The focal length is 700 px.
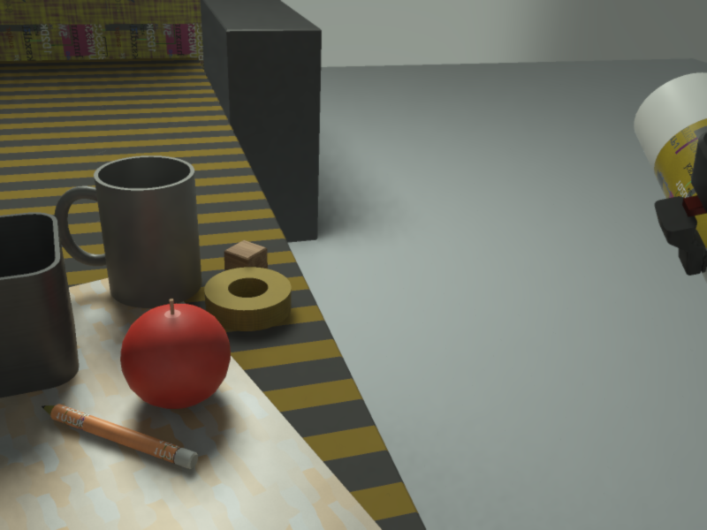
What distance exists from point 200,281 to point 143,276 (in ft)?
0.18

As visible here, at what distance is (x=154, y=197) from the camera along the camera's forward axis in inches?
20.42

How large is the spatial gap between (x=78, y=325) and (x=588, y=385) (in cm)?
151.1

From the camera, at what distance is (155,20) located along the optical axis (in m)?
1.32

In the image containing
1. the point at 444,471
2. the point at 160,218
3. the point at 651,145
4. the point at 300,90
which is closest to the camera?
the point at 651,145

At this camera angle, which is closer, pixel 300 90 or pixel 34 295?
pixel 34 295

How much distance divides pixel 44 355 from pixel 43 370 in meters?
0.01

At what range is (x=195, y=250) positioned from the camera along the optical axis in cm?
57.0

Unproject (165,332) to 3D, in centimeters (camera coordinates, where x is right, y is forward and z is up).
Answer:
(-11.4, 42.5, -4.1)

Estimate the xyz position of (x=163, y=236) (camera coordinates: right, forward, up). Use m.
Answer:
(-0.145, 0.536, 0.022)

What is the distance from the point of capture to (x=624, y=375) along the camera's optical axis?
1.83m

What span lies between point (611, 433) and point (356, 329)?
0.71m

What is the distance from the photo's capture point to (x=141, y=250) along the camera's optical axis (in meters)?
0.54

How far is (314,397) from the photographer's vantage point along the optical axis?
47.1 cm

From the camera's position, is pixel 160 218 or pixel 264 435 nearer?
pixel 264 435

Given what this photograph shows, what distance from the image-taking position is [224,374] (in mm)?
450

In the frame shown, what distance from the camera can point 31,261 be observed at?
0.52 m

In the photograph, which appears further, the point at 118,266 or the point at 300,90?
the point at 300,90

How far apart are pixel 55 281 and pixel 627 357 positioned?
1.75 meters

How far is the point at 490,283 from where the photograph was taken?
88.04 inches

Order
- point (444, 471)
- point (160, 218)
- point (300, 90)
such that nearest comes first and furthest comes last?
point (160, 218) < point (444, 471) < point (300, 90)

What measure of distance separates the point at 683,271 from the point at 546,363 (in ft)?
2.69

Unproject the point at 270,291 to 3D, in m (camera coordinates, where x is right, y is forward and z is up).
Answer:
(-0.066, 0.555, -0.021)
